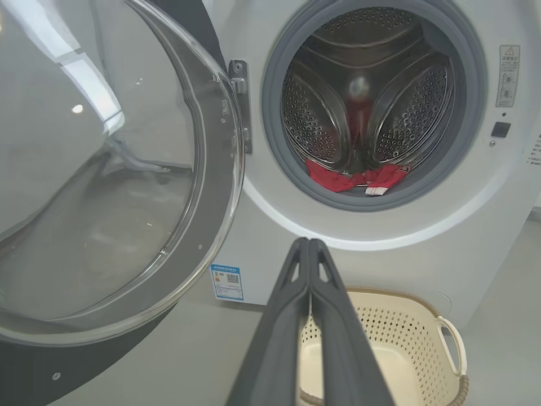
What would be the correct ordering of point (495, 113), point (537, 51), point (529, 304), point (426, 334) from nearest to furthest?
point (537, 51) < point (495, 113) < point (426, 334) < point (529, 304)

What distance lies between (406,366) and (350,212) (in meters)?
0.34

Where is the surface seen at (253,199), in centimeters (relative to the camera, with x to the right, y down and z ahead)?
(-2.8, -0.6, 50.9)

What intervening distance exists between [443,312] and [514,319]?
0.27 metres

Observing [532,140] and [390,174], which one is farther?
[390,174]

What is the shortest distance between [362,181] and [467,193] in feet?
0.58

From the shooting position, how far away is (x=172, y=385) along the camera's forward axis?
1.703ft

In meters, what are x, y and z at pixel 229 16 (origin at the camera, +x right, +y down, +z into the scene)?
(-0.054, -0.254, 0.393)

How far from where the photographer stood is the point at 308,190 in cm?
49.2

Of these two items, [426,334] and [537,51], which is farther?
[426,334]

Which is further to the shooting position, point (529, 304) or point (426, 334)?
point (529, 304)

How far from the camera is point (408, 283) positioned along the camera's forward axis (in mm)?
517

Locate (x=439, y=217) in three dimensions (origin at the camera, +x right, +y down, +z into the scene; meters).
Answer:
(0.295, 0.025, 0.448)

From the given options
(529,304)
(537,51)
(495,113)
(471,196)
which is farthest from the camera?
(529,304)

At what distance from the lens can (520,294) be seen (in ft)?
2.23

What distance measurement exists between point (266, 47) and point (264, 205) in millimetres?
253

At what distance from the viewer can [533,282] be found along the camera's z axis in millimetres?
717

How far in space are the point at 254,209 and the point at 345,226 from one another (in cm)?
17.2

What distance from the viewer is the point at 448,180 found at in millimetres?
421

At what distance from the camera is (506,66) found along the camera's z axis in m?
0.33

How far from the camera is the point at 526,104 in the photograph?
13.31 inches

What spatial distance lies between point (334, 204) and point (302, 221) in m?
0.07

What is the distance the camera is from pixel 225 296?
651mm
